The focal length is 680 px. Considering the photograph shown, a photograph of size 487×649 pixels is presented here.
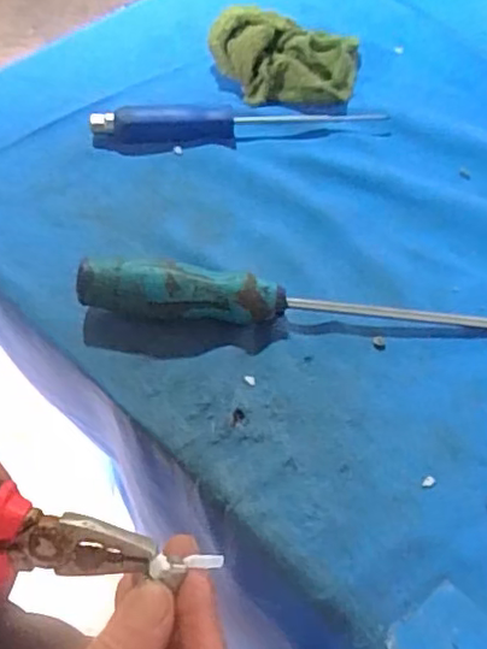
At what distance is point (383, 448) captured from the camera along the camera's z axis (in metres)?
0.334

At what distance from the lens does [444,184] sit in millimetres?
441

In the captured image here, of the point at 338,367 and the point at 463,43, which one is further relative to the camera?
the point at 463,43

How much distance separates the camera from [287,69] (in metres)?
0.481

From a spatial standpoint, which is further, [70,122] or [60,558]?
[70,122]

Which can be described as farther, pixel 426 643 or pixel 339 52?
pixel 339 52

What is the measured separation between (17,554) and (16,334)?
0.154 m

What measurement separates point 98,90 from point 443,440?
33.1 cm

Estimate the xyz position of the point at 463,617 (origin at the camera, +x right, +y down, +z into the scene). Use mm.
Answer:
(96, 128, 287)

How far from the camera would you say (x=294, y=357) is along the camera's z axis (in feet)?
1.193

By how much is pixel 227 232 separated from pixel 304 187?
0.202ft

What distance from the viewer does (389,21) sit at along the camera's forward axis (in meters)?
0.551

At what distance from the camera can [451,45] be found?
53.8cm

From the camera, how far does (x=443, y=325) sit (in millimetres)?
376

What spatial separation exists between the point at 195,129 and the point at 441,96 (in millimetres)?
179

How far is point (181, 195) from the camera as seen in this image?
43.5cm

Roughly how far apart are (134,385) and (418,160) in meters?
0.240

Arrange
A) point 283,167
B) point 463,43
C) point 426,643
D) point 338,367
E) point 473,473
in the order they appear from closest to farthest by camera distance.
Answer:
point 426,643, point 473,473, point 338,367, point 283,167, point 463,43

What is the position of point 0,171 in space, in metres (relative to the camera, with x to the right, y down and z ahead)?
(-0.154, -0.095, 0.446)

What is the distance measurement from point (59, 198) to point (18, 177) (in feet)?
0.106

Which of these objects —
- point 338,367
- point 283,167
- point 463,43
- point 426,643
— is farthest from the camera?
point 463,43

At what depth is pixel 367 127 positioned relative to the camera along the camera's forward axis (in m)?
0.473

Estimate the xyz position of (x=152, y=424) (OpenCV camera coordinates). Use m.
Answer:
(-0.046, 0.051, 0.340)
